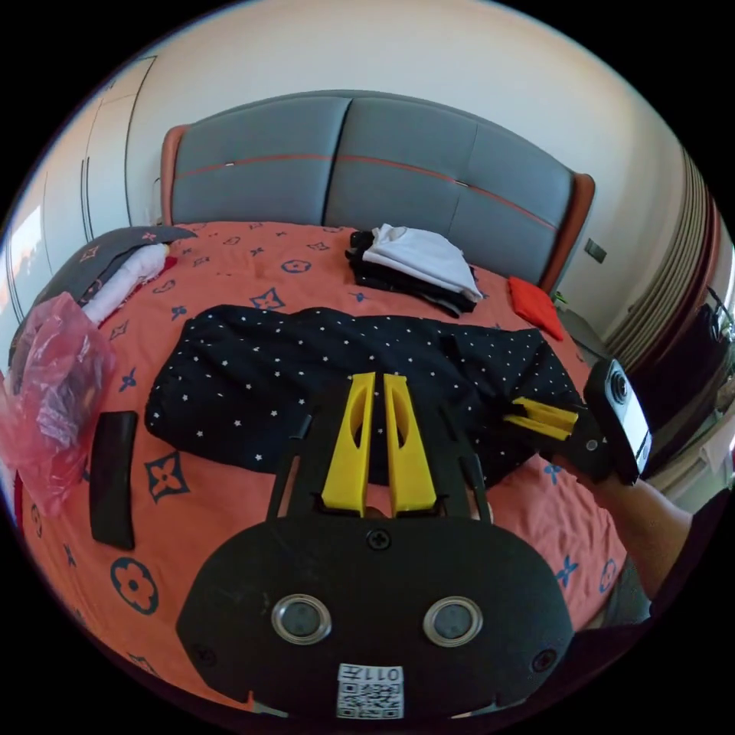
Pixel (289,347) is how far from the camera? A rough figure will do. 0.25 metres.
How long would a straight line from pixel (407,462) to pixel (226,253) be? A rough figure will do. 0.68 metres.
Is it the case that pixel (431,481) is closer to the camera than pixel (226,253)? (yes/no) Yes.
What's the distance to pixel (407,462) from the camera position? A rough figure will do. 0.07 metres.
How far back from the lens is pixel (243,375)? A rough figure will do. 0.20 metres.
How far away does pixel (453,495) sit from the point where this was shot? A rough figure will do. 0.06 metres.
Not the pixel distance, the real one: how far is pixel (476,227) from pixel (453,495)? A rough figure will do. 0.82 metres.
